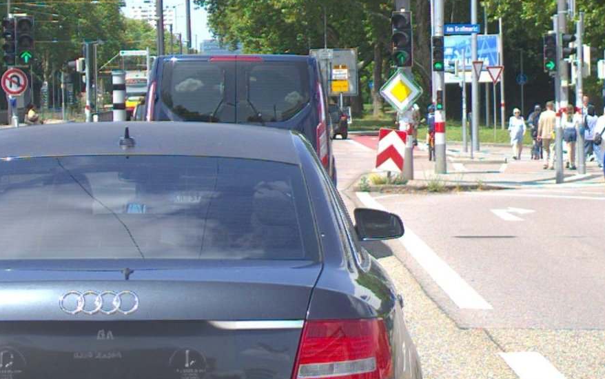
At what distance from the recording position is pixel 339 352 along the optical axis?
6.35 m

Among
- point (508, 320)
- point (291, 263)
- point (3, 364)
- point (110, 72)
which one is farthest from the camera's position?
point (110, 72)

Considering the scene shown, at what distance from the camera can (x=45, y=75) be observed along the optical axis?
176 ft

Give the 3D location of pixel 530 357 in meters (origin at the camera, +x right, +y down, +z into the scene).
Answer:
(1.36, 0.99, 14.10)

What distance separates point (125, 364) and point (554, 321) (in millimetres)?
10480

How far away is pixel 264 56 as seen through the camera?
22.3m

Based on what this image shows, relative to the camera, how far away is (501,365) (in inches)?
538

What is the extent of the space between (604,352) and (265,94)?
8.25m

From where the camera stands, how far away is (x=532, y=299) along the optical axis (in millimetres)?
18366

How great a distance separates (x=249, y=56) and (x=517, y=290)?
4.50 meters

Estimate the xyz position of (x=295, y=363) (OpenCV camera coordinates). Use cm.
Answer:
(-2, 46, 629)

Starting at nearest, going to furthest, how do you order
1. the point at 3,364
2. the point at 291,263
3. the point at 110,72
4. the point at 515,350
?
the point at 3,364 → the point at 291,263 → the point at 515,350 → the point at 110,72

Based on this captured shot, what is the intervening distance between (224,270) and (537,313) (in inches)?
427

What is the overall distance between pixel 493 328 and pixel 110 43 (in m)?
61.6

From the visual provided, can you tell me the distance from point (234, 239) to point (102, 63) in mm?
70086

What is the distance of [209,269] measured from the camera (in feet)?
20.8

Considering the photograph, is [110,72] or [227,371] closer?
[227,371]

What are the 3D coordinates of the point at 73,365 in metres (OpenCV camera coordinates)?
(-0.61, 0.46, 6.25)

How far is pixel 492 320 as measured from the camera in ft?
54.1

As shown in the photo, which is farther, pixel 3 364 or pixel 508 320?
pixel 508 320

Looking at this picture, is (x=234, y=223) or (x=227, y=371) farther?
(x=234, y=223)

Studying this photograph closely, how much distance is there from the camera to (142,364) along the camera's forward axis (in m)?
6.26

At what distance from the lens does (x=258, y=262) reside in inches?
258
